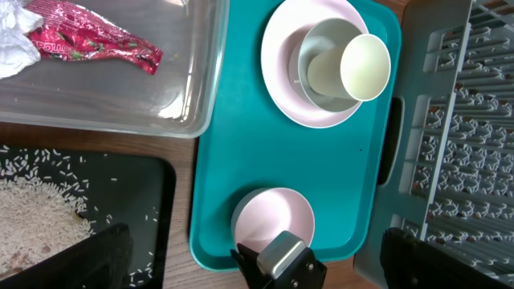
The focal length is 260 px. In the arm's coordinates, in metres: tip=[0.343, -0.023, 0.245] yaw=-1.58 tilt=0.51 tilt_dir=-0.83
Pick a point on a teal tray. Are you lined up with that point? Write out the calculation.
Teal tray: at (261, 152)
Going straight down, the gripper lands at: (179, 149)
Offset right in the picture ≈ 0.111 m
Offset up in the picture ≈ -0.008 m
Picture right, in the arm's axes = (cos(yaw), sin(yaw)) = (cos(-1.58), sin(-1.58)) = (-0.009, -1.000)
Picture up, in the arm's axes = (-sin(yaw), cos(yaw)) = (1.000, -0.009)
Move = offset right * picture right + offset up * picture up = 0.111 * (-0.009, -1.000) + (-0.008) * (1.000, -0.009) = (-0.009, -0.111) m
Goal = tip + move = (0.343, -0.023) + (-0.009, -0.111) = (0.334, -0.134) m
Length of the move = sqrt((-0.009)^2 + (-0.111)^2) = 0.111 m
Lined up (within 0.02 m)? 0.111 >= 0.02, so no
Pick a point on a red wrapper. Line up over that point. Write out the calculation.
Red wrapper: at (77, 36)
Going straight down, the gripper lands at: (179, 149)
Offset right in the picture ≈ -0.096 m
Offset up in the picture ≈ 0.116 m
Picture right, in the arm's axes = (cos(yaw), sin(yaw)) = (cos(-1.58), sin(-1.58)) = (-0.009, -1.000)
Picture up, in the arm's axes = (-sin(yaw), cos(yaw)) = (1.000, -0.009)
Move = offset right * picture right + offset up * picture up = -0.096 * (-0.009, -1.000) + 0.116 * (1.000, -0.009) = (0.117, 0.095) m
Goal = tip + move = (0.343, -0.023) + (0.117, 0.095) = (0.460, 0.072) m
Length of the move = sqrt(0.117^2 + 0.095^2) = 0.151 m
Lined up before moving (within 0.02 m)? 0.151 >= 0.02, so no
